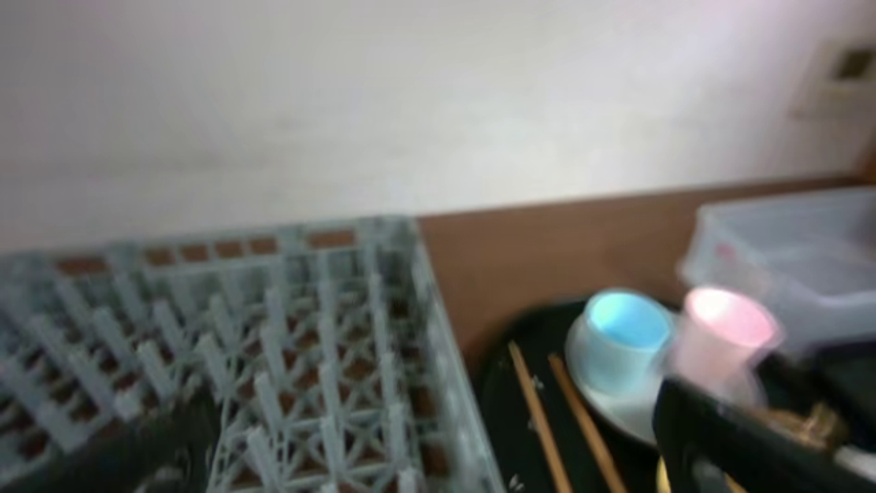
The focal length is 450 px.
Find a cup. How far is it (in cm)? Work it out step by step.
Position in the image: (627, 322)
Endpoints: (625, 392), (628, 291)
Span in pixels = √((628 - 625)² + (392 - 291)²) = 101 px
True span ≈ 10.4 cm
Distance = focal length × true span / span in pixels = 450 × 10.4 / 101 = 46.3 cm
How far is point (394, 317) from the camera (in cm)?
56.0
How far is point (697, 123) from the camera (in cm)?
77.4
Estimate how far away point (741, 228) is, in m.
0.609
